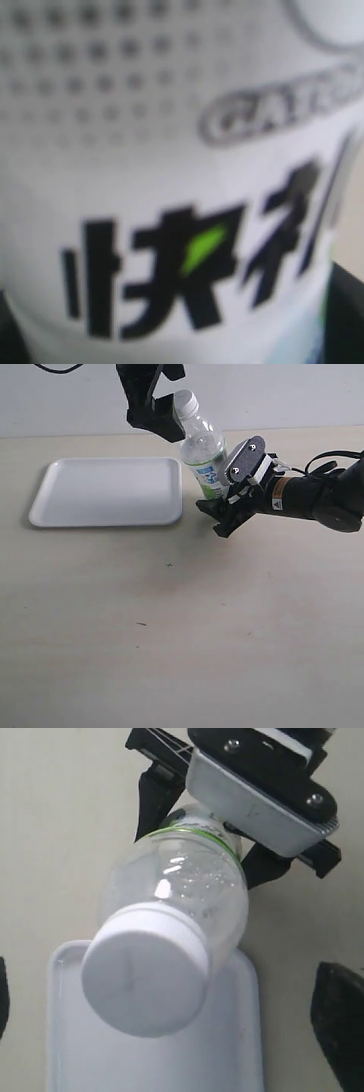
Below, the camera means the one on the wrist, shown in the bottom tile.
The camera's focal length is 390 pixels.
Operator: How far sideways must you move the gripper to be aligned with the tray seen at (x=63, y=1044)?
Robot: left 9.2 centimeters
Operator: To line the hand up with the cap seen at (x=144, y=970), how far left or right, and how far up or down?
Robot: left 0.6 centimeters, up 1.0 centimeters
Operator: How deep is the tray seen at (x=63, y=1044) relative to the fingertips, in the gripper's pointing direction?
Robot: roughly 18.7 centimeters
